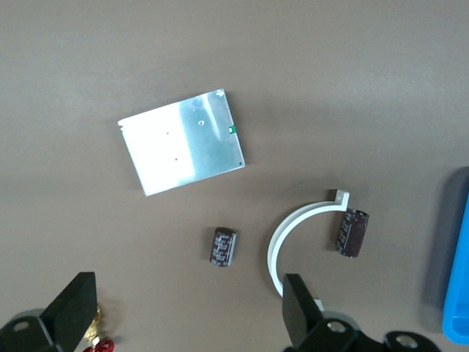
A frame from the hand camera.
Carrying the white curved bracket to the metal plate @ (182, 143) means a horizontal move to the left in the frame.
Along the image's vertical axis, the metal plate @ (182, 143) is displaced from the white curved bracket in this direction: up.
